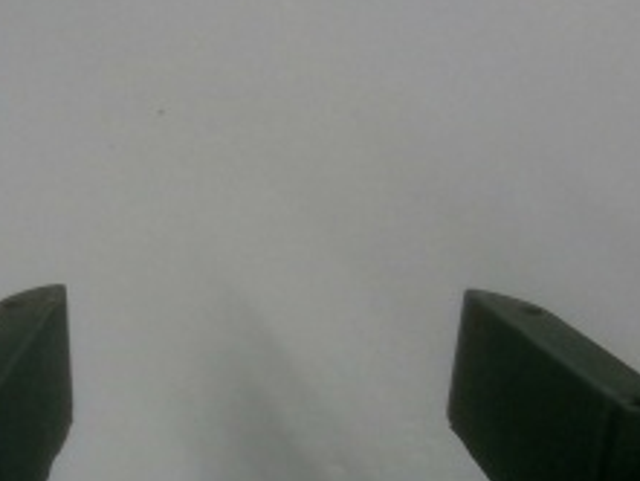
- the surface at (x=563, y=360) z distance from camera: 3.3 inches.
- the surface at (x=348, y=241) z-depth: 7.4 inches.
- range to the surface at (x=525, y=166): 8.2 inches.
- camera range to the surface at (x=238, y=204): 7.5 inches.
